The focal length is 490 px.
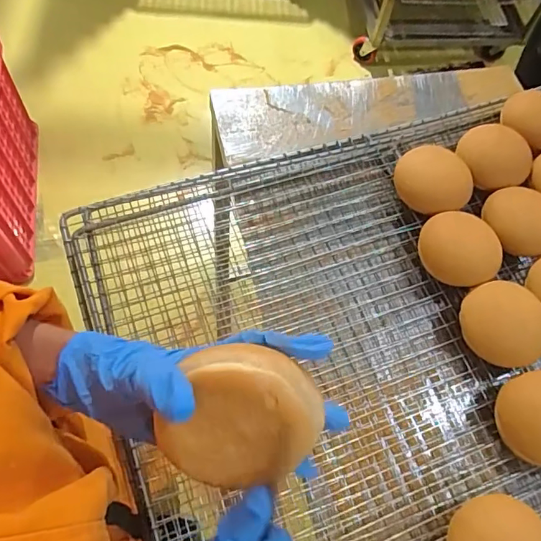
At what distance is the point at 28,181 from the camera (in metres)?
1.54

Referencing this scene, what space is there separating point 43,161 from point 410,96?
1375 mm

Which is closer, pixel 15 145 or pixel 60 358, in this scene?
pixel 60 358

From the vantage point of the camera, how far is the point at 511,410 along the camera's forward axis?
0.52m

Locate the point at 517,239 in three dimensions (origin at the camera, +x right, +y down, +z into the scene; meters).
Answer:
(0.310, -0.039, 0.618)

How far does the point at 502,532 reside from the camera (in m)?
0.45

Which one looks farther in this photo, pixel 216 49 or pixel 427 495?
pixel 216 49

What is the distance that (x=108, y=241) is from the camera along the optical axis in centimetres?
59.0

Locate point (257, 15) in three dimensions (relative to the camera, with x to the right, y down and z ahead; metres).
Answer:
(-0.056, -1.119, 2.150)

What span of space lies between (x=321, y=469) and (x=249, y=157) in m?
0.41

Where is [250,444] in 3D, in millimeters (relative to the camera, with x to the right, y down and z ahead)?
(-12, 101, 284)

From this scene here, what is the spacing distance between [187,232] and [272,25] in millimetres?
1648

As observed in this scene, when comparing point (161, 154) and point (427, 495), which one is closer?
point (427, 495)

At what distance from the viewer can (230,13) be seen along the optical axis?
216.9 centimetres

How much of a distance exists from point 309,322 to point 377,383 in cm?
10.5

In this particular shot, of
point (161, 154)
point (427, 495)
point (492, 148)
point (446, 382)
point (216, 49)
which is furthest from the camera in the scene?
point (216, 49)

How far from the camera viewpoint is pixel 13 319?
340 millimetres

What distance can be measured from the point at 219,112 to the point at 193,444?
550 millimetres

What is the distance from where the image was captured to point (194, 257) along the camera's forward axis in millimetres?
601

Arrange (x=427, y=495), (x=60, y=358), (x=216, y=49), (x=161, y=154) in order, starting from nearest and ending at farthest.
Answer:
(x=60, y=358)
(x=427, y=495)
(x=161, y=154)
(x=216, y=49)

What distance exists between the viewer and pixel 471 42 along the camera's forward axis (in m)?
1.88

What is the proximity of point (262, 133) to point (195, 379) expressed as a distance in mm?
509

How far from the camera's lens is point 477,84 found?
30.63 inches
